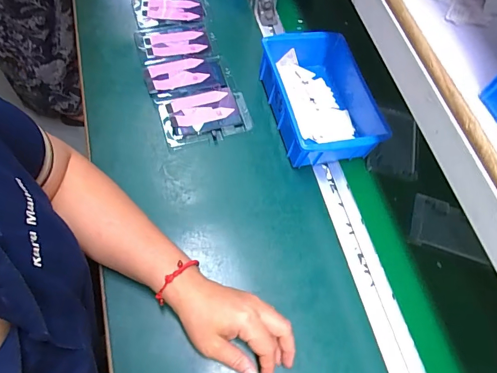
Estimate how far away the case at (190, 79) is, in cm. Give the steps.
Edges: (146, 85), (222, 69)
Physical size: about 12.0 cm
Apparent size = sqrt((222 - 146)^2 + (85 - 69)^2) = 78 px
Focal length: about 370 px
Distance from the camera = focal length * physical size / apparent size = 370 * 12.0 / 78 = 56.9 cm
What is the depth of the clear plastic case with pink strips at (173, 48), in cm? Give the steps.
Edges: (137, 50), (209, 38)
Physical size: about 11.8 cm
Apparent size = sqrt((209 - 137)^2 + (50 - 38)^2) = 73 px
Distance from the camera = focal length * physical size / apparent size = 370 * 11.8 / 73 = 59.8 cm
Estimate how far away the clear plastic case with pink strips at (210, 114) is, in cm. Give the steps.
Edges: (162, 127), (247, 107)
Physical size: about 13.0 cm
Apparent size = sqrt((247 - 162)^2 + (127 - 107)^2) = 87 px
Distance from the camera = focal length * physical size / apparent size = 370 * 13.0 / 87 = 55.3 cm
